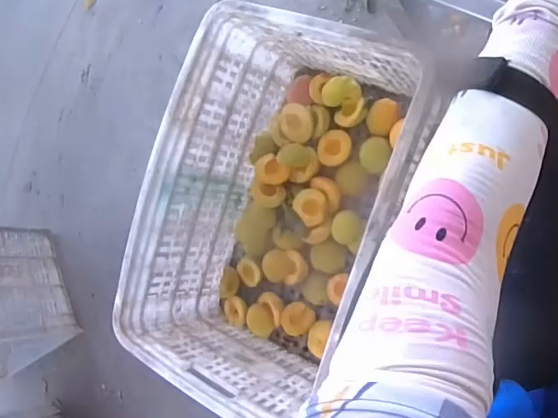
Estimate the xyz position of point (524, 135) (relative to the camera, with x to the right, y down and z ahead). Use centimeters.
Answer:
(13.4, -4.1, 25.3)

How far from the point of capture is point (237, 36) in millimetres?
748

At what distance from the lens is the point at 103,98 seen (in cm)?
120.5

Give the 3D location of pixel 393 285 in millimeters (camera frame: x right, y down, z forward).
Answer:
(53, 36, 229)

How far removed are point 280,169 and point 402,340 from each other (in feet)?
2.18

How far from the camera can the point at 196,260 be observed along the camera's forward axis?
2.899ft

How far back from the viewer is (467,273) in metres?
0.23

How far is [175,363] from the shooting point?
0.72m

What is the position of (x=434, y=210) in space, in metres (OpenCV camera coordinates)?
(0.076, 0.001, 0.238)

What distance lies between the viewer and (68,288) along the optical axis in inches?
48.57

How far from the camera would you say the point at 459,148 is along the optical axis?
0.25 m

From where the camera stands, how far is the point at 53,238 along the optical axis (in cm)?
124.8

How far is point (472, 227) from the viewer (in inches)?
9.26
